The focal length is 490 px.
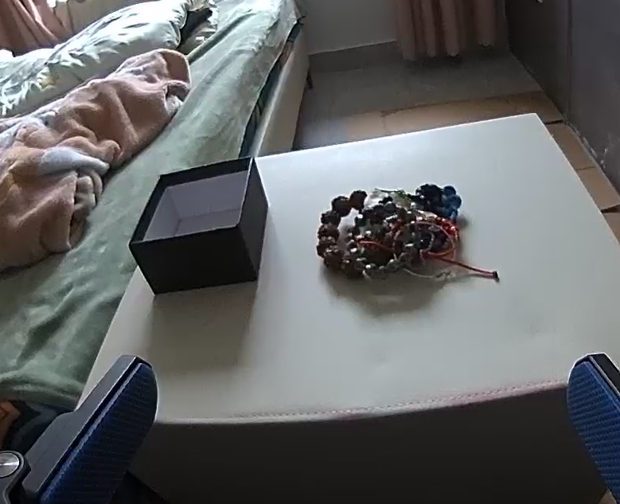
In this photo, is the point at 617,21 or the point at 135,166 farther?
the point at 617,21

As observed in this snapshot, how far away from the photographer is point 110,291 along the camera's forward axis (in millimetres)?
454

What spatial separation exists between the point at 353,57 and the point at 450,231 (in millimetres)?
1696

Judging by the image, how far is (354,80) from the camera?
1.822 m

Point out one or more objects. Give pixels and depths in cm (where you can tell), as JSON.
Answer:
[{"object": "bracelets", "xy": [393, 234]}, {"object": "box", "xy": [202, 238], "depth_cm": 39.1}]

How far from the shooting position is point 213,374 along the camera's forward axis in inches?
13.64

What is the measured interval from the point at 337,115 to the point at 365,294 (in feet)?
4.389

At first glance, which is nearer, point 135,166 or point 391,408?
point 391,408

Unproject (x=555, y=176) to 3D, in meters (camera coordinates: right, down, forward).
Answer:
(0.230, -0.069, 0.415)

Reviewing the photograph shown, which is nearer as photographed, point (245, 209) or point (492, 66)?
point (245, 209)

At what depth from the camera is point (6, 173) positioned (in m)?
0.524

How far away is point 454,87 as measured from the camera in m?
1.600

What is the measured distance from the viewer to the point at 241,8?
4.405 ft

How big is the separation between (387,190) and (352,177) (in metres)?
0.048

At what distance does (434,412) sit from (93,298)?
335 millimetres

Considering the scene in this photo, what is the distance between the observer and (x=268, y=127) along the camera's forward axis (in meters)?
1.092

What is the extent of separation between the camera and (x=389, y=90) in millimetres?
1685

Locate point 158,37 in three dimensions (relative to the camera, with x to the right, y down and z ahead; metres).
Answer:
(-0.345, -0.467, 0.978)
